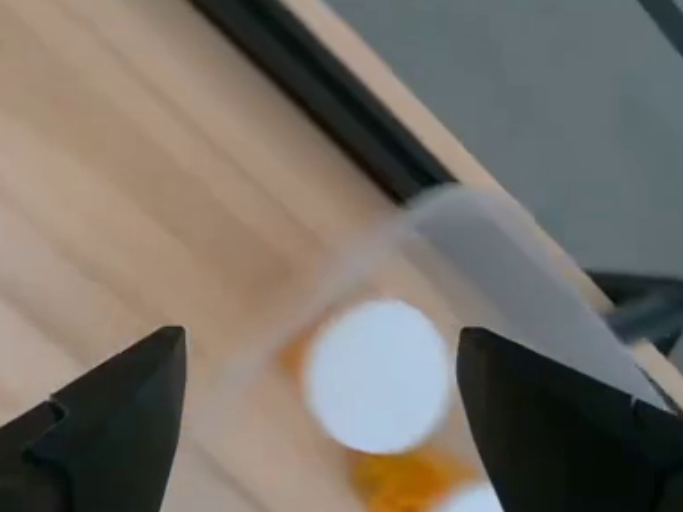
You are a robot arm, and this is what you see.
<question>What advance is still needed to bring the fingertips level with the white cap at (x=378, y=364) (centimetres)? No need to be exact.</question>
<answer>Approximately 5 cm</answer>
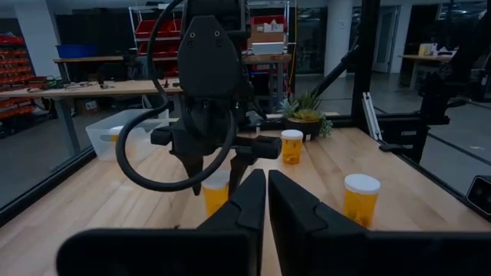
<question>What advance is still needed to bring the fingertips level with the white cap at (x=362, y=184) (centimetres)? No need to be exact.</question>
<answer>Approximately 20 cm</answer>
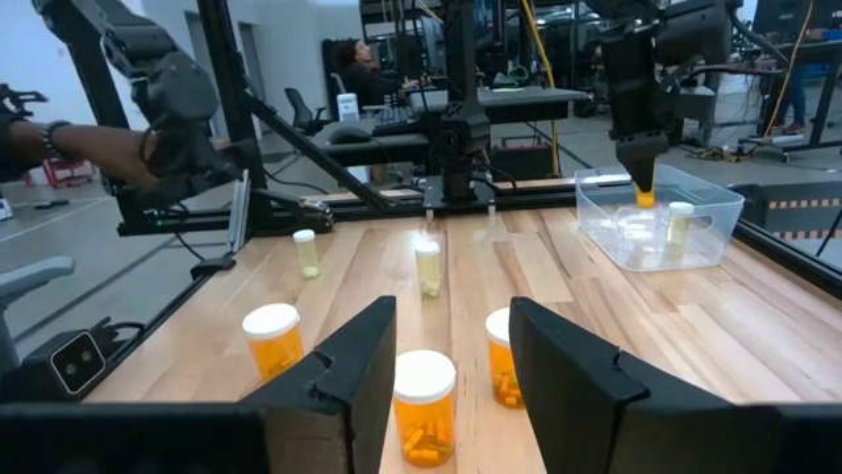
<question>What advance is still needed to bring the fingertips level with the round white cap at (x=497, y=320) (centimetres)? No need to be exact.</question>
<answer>Approximately 18 cm</answer>
